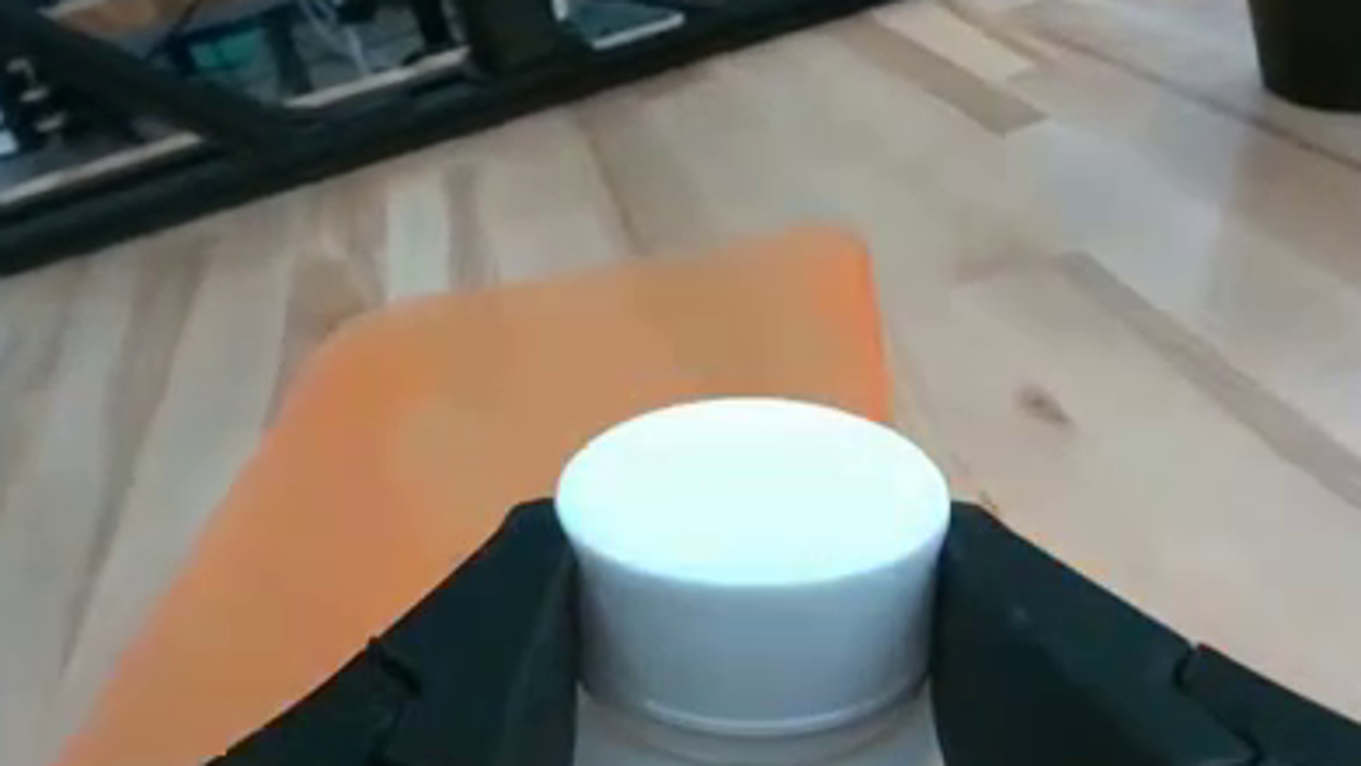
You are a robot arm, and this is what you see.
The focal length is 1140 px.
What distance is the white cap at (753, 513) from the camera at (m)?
0.097 meters.
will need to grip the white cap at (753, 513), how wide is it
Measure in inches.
1.1 inches.
